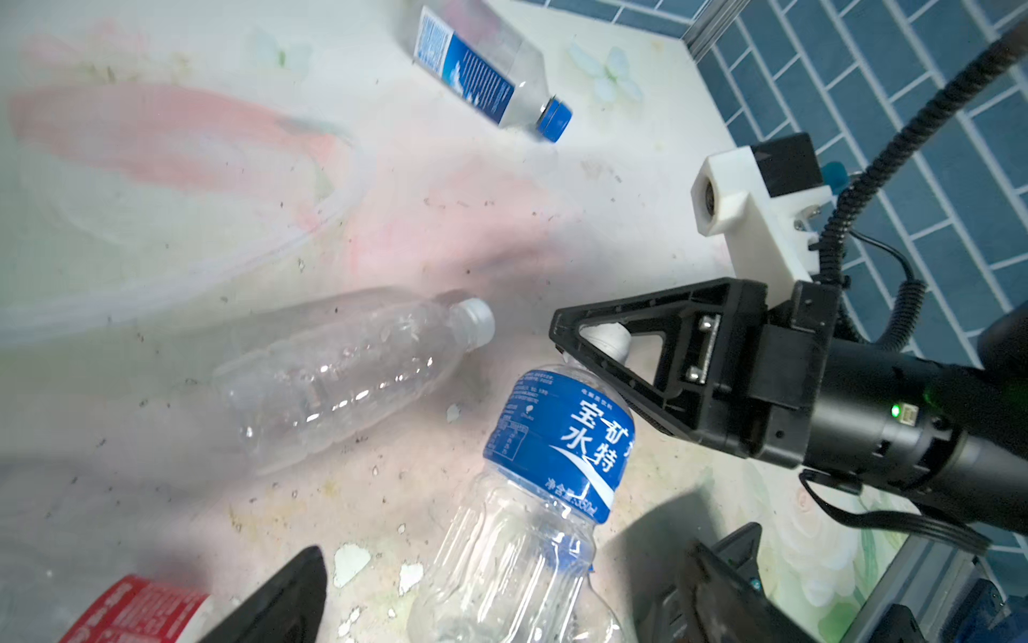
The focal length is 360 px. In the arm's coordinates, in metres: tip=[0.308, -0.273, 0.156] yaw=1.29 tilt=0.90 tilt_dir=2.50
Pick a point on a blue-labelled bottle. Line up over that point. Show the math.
Blue-labelled bottle: pixel (469, 47)
Where the gripper would land: (399, 524)
Gap right in the picture ≈ 0.017 m
Gap up in the picture ≈ 0.335 m
Picture right, in the arm's axes = (cos(yaw), sin(yaw)) = (cos(1.29), sin(1.29)) = (0.277, 0.961)
Picture up, in the arm's axes = (-sin(yaw), cos(yaw)) = (-0.961, 0.277)
Move = gap right × picture right + gap up × picture up = 0.017 × (0.277, 0.961) + 0.335 × (-0.961, 0.277) = (-0.317, 0.109) m
Goal = tip + move = (0.308, -0.273) + (-0.317, 0.109) = (-0.009, -0.164) m
Length of the move = √((-0.317)² + 0.109²) = 0.335 m
Lined up before the move (within 0.02 m)? 0.335 ≥ 0.02, so no
